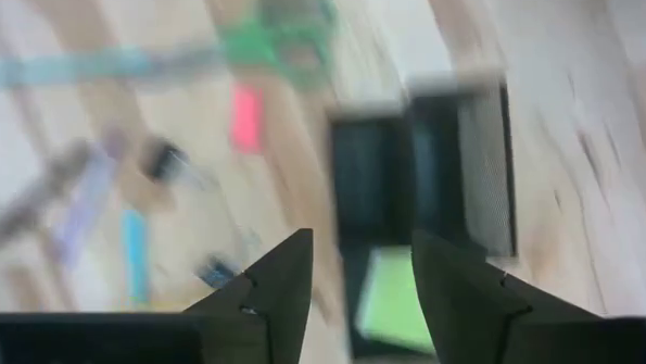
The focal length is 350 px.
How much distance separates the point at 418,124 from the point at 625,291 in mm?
225

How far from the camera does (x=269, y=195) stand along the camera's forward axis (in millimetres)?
305

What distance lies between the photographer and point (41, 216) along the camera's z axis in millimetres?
320

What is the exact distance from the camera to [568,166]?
0.28 metres

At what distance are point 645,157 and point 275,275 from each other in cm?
34.7

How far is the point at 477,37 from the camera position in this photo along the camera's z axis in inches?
11.26

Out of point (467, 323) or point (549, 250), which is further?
point (549, 250)

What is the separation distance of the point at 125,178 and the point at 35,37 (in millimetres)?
149

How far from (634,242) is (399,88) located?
0.23 metres

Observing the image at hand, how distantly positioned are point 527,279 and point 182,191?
0.30 meters

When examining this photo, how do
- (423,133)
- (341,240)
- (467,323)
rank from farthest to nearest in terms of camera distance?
1. (341,240)
2. (423,133)
3. (467,323)

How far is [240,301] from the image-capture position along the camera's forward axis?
0.203 feet

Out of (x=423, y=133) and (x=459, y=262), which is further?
(x=423, y=133)

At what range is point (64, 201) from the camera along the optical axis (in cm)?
31.8

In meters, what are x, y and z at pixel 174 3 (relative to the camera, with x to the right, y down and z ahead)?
(-0.129, -0.154, 0.304)

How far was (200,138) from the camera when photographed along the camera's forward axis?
0.31 m

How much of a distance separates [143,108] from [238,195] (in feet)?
0.37

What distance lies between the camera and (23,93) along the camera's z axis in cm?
31.7

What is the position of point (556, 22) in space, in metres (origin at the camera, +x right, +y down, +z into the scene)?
(0.191, -0.131, 0.281)

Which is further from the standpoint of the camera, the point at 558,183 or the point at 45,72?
the point at 45,72

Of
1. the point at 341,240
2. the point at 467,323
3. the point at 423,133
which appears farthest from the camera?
the point at 341,240

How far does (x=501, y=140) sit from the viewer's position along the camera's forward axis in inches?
7.76

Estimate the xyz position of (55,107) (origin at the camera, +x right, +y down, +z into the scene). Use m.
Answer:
(-0.239, -0.067, 0.315)
